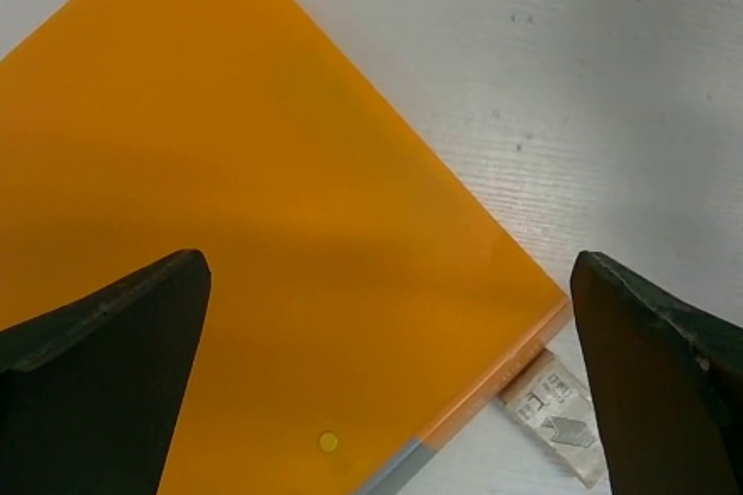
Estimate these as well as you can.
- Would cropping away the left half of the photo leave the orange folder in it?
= no
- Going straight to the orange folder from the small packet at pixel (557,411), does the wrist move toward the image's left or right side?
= left
